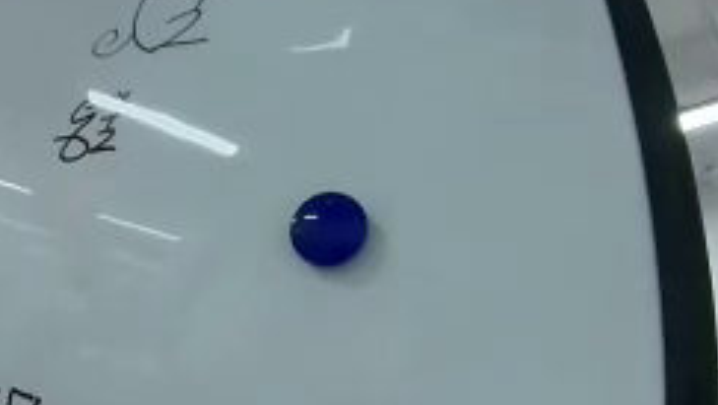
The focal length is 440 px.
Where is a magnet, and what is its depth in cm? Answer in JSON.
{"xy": [329, 229], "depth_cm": 16.3}
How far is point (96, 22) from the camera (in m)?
0.270
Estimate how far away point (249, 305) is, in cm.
16.5
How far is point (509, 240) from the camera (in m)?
0.156
